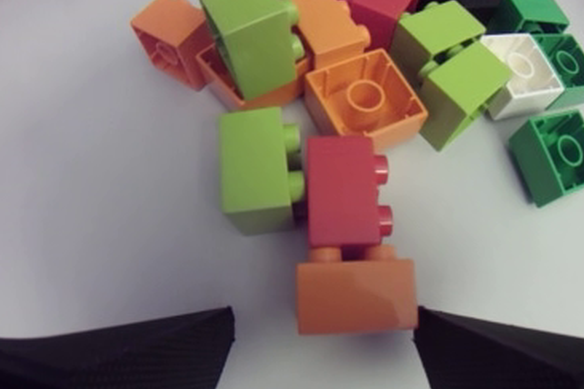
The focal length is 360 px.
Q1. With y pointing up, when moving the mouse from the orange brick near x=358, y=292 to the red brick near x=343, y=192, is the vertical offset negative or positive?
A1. positive

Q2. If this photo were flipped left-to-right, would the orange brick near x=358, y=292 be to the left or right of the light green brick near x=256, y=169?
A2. left

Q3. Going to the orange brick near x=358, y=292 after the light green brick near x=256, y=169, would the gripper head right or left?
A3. right

